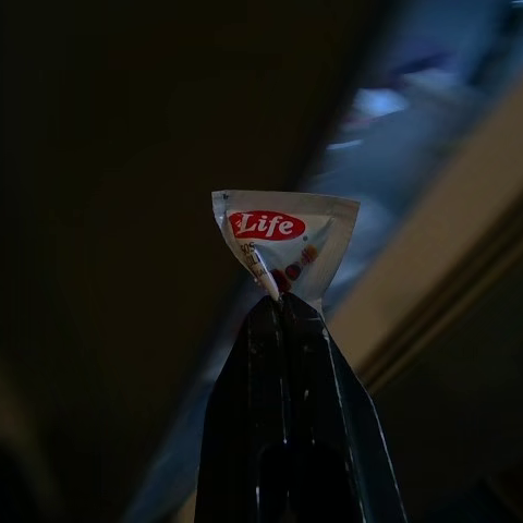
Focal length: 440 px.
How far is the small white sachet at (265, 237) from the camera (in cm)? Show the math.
Physical size ≈ 3.4 cm
Edge pixels: (219, 226), (343, 257)
Size in the image = √((343 − 219)² + (257 − 226)²) = 128 px
Distance from the camera = focal length × physical size / size in the image = 440 × 3.4 / 128 = 11.7 cm
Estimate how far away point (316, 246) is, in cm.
11.4
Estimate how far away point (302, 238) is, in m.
0.112
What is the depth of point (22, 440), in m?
0.858
